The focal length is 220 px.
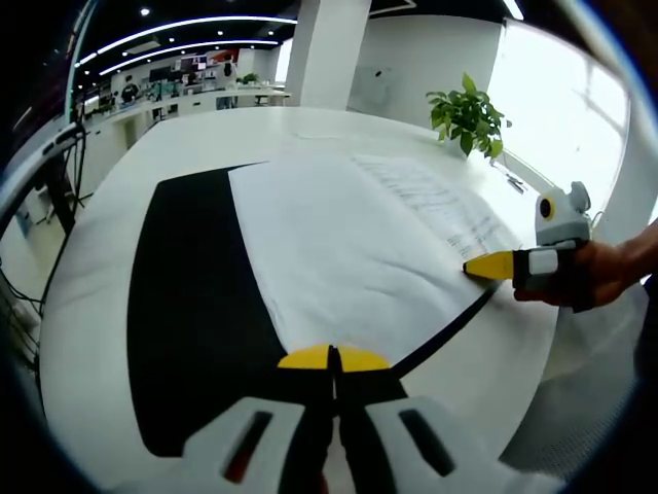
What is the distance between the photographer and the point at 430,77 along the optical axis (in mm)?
1883

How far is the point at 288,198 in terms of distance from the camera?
0.766 ft

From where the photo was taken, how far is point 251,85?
11.886 ft

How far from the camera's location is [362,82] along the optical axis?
8.835 ft

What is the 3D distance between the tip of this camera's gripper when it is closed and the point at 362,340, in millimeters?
20

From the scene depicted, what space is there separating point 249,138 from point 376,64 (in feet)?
10.919

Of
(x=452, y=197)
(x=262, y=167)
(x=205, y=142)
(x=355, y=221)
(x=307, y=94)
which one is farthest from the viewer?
(x=307, y=94)

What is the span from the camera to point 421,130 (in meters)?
1.121

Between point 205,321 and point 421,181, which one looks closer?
point 205,321

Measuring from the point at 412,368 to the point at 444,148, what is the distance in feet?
3.120

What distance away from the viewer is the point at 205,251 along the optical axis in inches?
6.28

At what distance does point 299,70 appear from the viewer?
204.9 cm

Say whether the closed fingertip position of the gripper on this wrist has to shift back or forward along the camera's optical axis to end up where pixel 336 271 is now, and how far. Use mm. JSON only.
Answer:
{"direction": "forward", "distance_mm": 51}

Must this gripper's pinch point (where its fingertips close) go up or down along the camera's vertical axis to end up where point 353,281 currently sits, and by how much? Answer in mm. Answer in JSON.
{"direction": "up", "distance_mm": 33}

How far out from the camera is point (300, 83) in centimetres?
213.6

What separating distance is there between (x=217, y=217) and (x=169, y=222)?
5.6 cm

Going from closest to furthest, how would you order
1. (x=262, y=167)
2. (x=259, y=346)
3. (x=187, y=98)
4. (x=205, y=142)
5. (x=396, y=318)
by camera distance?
(x=259, y=346), (x=396, y=318), (x=262, y=167), (x=205, y=142), (x=187, y=98)

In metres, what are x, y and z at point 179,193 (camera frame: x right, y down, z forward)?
(-0.189, -0.066, 0.216)

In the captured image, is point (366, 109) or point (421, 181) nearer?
point (421, 181)

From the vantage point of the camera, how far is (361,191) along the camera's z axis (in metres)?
0.266

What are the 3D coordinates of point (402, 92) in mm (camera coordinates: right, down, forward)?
(971, -2112, 2279)

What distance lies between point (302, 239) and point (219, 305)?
0.090 metres

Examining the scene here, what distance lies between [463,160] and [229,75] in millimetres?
4257

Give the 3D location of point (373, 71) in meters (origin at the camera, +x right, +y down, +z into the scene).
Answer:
(0.649, -2.680, 2.454)

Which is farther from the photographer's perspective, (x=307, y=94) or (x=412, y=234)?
(x=307, y=94)

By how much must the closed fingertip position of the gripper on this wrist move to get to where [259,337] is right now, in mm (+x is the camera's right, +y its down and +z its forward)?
(-47, -4, 4)

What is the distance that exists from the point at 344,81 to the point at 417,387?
3.205 metres
